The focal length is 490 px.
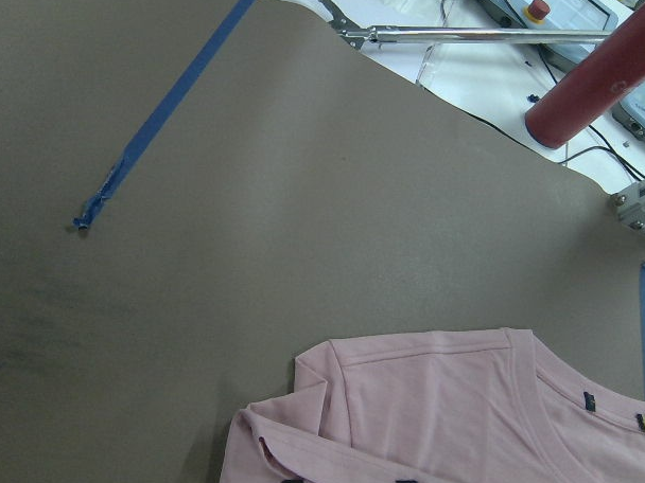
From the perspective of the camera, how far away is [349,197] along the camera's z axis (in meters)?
0.342

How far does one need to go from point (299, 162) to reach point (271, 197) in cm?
3.8

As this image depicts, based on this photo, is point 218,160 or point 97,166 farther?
point 218,160

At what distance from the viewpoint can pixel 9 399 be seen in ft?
0.712

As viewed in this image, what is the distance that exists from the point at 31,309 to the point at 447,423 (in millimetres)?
233

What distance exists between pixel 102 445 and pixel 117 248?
3.93 inches

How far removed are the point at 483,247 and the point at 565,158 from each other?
357mm

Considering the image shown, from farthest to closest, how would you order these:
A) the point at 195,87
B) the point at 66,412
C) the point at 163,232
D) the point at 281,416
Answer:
1. the point at 195,87
2. the point at 163,232
3. the point at 281,416
4. the point at 66,412

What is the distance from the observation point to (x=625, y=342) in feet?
1.236

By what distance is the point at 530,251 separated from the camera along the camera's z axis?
385 mm

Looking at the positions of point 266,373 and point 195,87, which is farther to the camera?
point 195,87

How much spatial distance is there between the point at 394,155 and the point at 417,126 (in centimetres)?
4.4

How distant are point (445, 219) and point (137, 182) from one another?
0.215 metres

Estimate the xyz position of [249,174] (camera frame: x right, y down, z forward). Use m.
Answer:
(-0.047, -0.044, 0.320)

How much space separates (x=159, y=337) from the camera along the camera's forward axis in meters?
0.253

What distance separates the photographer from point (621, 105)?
0.732 m

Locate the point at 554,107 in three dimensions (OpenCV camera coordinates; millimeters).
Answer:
(284, -165, 608)

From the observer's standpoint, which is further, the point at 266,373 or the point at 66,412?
the point at 266,373

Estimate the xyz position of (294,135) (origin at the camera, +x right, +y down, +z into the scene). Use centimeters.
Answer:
(-2.0, -7.6, 35.0)

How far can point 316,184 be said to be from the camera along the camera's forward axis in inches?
13.27

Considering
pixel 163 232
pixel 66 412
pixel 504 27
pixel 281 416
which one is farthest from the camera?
pixel 504 27

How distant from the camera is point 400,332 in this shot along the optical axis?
308 millimetres

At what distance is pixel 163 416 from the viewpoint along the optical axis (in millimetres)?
237
